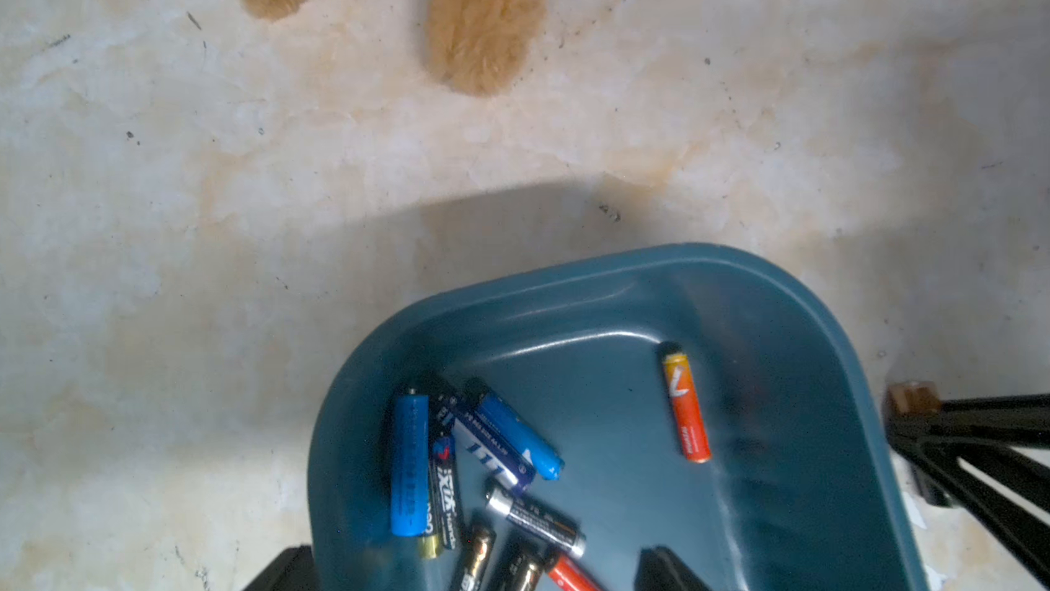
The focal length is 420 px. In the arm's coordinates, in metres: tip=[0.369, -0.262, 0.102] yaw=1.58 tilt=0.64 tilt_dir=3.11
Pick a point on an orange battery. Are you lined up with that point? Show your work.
Orange battery: at (677, 372)
Spot straight below the gripper: (481, 494)
Offset right in the image ≈ 0.083 m
Offset up in the image ≈ 0.047 m
Image right, in the arm's axes = (cos(yaw), sin(yaw)) = (cos(1.58), sin(1.58)) = (-0.009, 1.000)
Image up, in the arm's axes = (-sin(yaw), cos(yaw)) = (-1.000, -0.009)
Move = offset right × image right + offset up × image up = 0.083 × (-0.009, 1.000) + 0.047 × (-1.000, -0.009) = (-0.048, 0.083) m
Goal = tip + move = (0.369, -0.262) + (-0.048, 0.083) = (0.321, -0.179) m
Distance to move = √((-0.048)² + 0.083²) = 0.096 m
Lined up (within 0.02 m)? 0.096 ≥ 0.02, so no
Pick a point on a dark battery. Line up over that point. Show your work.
Dark battery: at (471, 571)
Spot straight below the gripper: (481, 494)
Offset right in the image ≈ -0.004 m
Offset up in the image ≈ -0.027 m
Image right, in the arm's axes = (cos(yaw), sin(yaw)) = (cos(1.58), sin(1.58)) = (-0.009, 1.000)
Image up, in the arm's axes = (-sin(yaw), cos(yaw)) = (-1.000, -0.009)
Move = offset right × image right + offset up × image up = -0.004 × (-0.009, 1.000) + (-0.027) × (-1.000, -0.009) = (0.027, -0.004) m
Goal = tip + move = (0.369, -0.262) + (0.027, -0.004) = (0.396, -0.266) m
Distance to move = √(0.027² + (-0.004)²) = 0.027 m
Lined up to begin with (within 0.02 m)? 0.027 ≥ 0.02, so no
